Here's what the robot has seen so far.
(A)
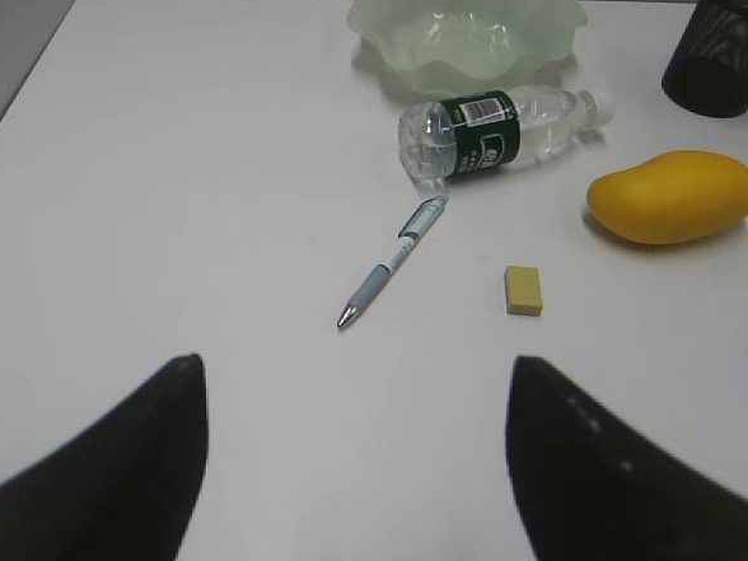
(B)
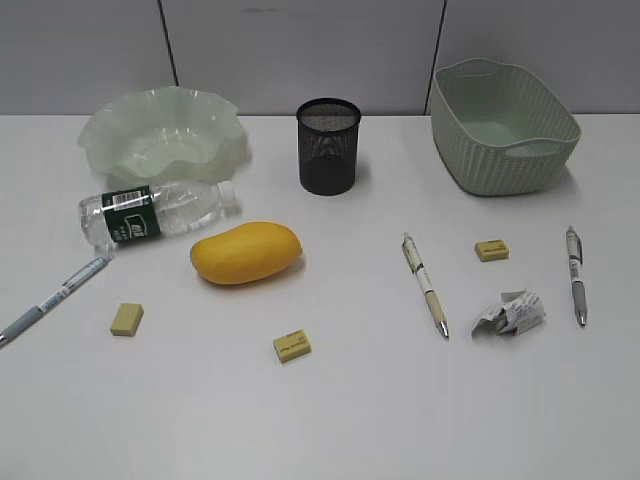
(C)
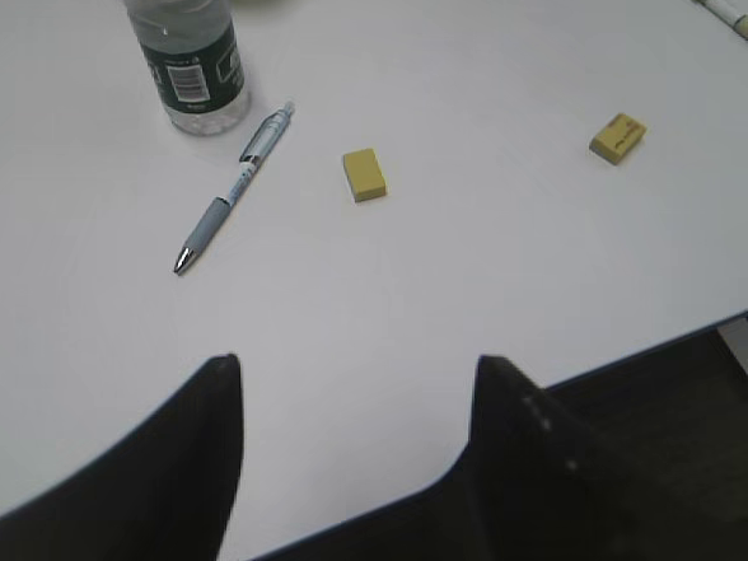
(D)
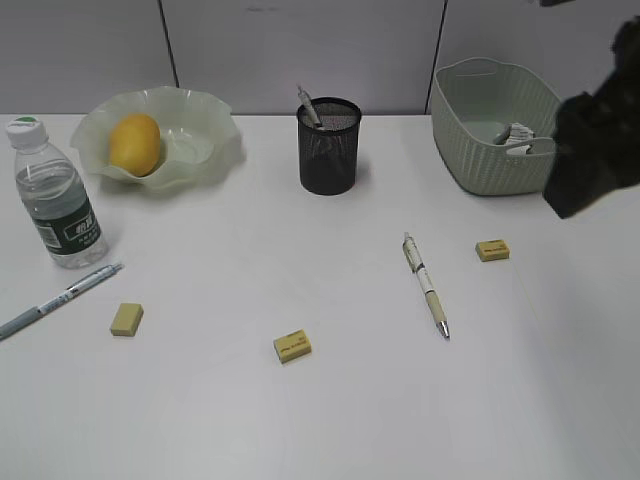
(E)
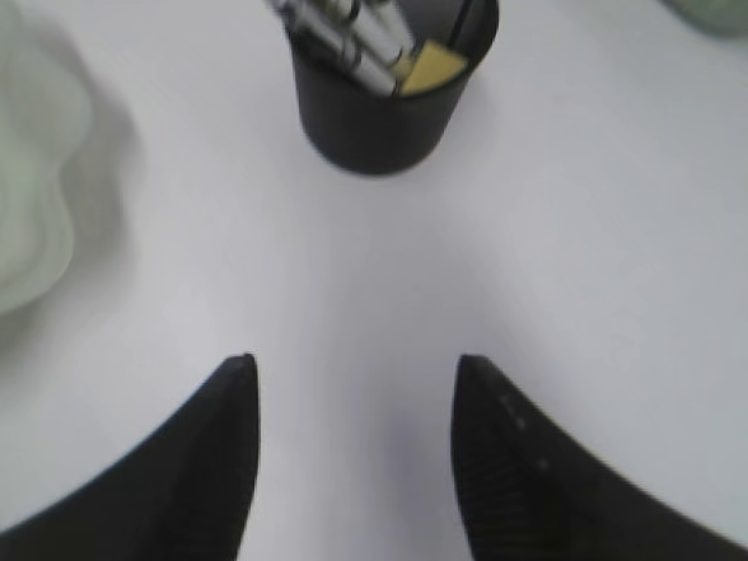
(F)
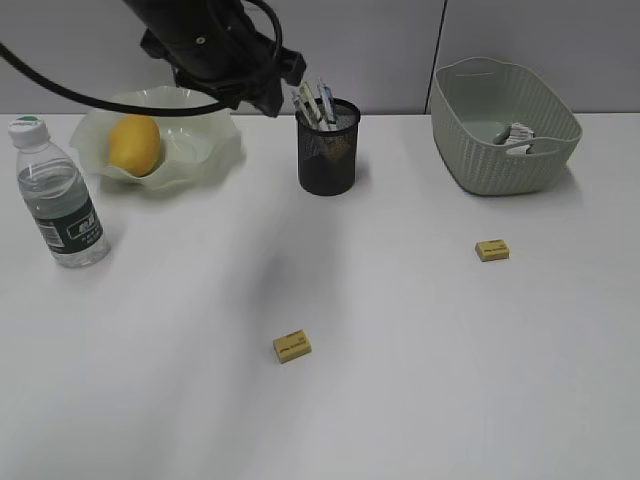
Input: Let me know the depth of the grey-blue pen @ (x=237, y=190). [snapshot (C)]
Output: The depth is 40.6 cm.
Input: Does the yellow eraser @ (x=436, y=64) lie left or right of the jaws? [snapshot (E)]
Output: Right, no doubt.
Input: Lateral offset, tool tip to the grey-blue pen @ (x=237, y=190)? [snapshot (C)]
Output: Approximately 7.1 cm left.
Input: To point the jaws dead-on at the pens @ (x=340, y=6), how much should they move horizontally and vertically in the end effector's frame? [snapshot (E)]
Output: Shift 0.4 cm left and 6.8 cm up.
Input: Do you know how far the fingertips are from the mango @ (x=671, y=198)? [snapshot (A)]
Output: Around 37.8 cm, I'd say.
